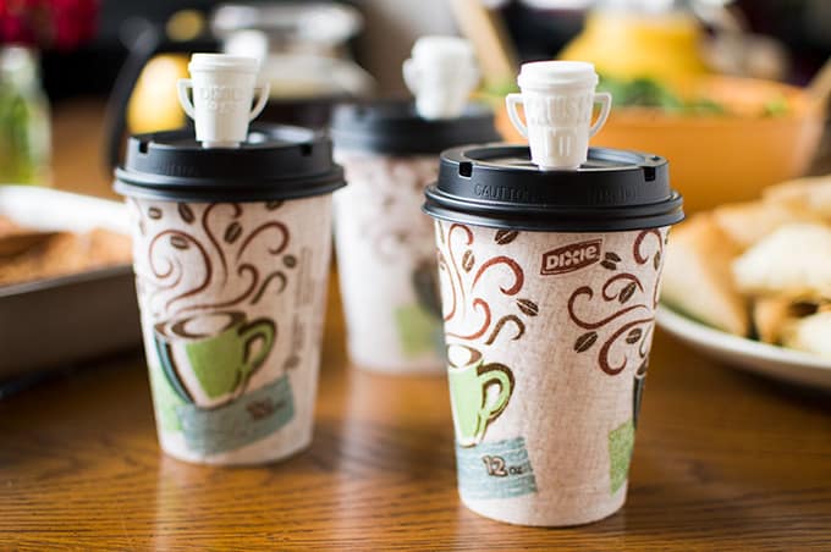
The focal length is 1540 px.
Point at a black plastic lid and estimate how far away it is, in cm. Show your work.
Location: (554, 193)
Edges: (429, 188), (678, 196)
Span in the image = sqrt((678 - 429)^2 + (196 - 188)^2) = 249 px
Physical span: about 9.3 cm
Depth = focal length * physical span / span in the image = 1540 * 9.3 / 249 = 57.5 cm
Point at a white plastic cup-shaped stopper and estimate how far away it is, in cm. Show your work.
Location: (559, 111)
Edges: (557, 61), (559, 169)
Span in the image = sqrt((559 - 557)^2 + (169 - 61)^2) = 108 px
Physical span: about 4.0 cm
Depth = focal length * physical span / span in the image = 1540 * 4.0 / 108 = 57.0 cm
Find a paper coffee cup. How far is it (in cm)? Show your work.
Location: (546, 325)
Edges: (539, 523), (554, 175)
Span in the image = sqrt((554 - 539)^2 + (523 - 175)^2) = 348 px
Physical span: about 13.4 cm
Depth = focal length * physical span / span in the image = 1540 * 13.4 / 348 = 59.3 cm
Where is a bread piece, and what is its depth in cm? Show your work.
Location: (704, 276)
Edges: (684, 222), (725, 330)
Span in the image = sqrt((725 - 684)^2 + (330 - 222)^2) = 116 px
Physical span: about 5.6 cm
Depth = focal length * physical span / span in the image = 1540 * 5.6 / 116 = 74.3 cm
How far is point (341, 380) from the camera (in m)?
0.774
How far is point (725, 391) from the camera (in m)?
0.751
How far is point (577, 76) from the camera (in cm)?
56.8
